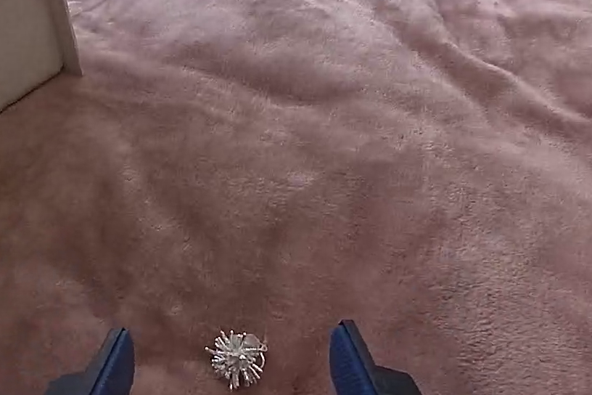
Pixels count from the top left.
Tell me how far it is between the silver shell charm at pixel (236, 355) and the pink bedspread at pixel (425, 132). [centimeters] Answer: 14 centimeters
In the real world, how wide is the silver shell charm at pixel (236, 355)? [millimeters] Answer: 18 millimeters
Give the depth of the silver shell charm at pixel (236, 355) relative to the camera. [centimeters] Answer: 14 centimeters
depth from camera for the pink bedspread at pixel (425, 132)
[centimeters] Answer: 21 centimeters
